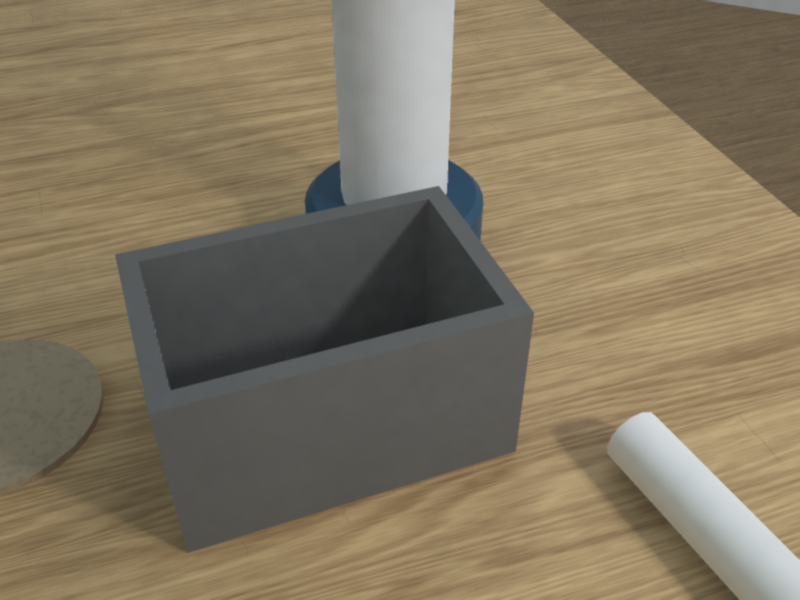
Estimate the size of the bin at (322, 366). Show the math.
True size ~ 13.8 cm
Edge pixels: (146, 404), (532, 321)
Size in the image = sqrt((532 - 146)**2 + (404 - 321)**2) = 395 px
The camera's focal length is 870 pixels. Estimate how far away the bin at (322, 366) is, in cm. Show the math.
Depth = focal length * true size / size in the image = 870 * 13.8 / 395 = 30.4 cm
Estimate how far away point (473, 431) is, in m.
0.34
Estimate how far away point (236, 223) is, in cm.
49.0
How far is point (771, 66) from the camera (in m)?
2.36
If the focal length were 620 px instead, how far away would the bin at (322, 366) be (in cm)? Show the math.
Depth = focal length * true size / size in the image = 620 * 13.8 / 395 = 21.7 cm
